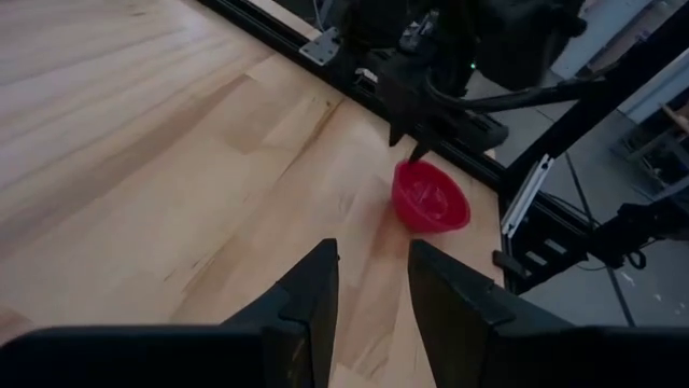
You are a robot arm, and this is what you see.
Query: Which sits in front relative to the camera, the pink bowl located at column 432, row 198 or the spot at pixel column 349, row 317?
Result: spot at pixel column 349, row 317
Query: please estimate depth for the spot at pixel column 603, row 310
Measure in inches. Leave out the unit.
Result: 89.7
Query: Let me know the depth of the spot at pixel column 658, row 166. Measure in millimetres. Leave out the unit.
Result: 4371
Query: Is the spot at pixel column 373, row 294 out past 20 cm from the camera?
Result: yes
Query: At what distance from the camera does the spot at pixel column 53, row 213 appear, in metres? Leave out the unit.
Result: 0.275
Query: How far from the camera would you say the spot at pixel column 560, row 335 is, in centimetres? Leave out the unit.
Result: 4.5
